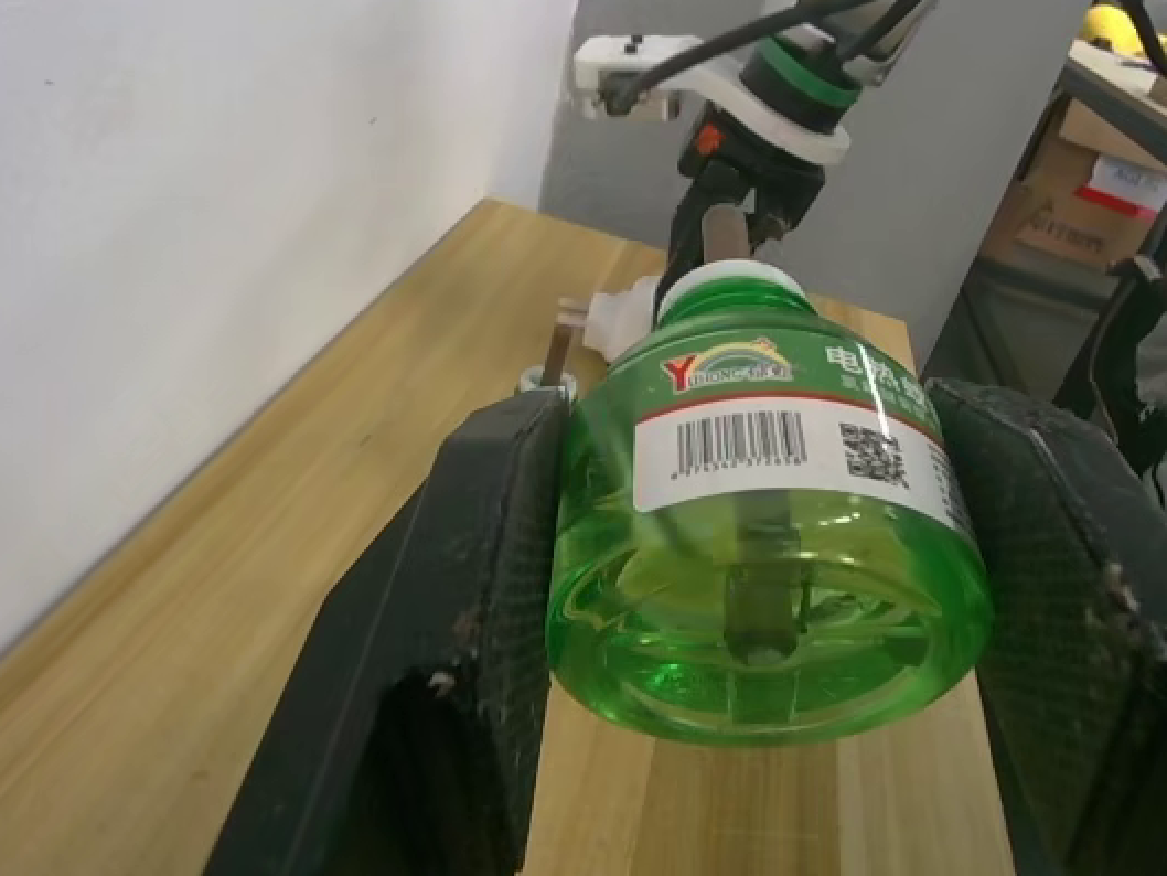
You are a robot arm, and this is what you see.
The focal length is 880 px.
front-most of the green liquid bottle, the white cap at (737, 268)	the green liquid bottle
the green liquid bottle max extent	5.2 cm
width of the green liquid bottle in scene	3.6 cm
the green liquid bottle at (773, 577)–the white cap at (737, 268) distance	5.1 cm
